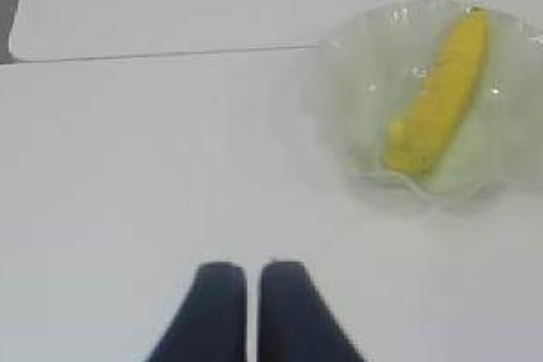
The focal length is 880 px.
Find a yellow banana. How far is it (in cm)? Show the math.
Position in the image: (422, 131)
Endpoints: (423, 81), (465, 109)
Apparent span = sqrt((465 - 423)^2 + (109 - 81)^2) = 50 px
Real span: about 3.9 cm
Depth = focal length * real span / apparent span = 880 * 3.9 / 50 = 68.6 cm
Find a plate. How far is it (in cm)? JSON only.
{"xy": [522, 133], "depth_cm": 71.4}
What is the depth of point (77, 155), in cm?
74.5
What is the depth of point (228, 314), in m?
0.101
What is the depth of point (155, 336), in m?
0.619
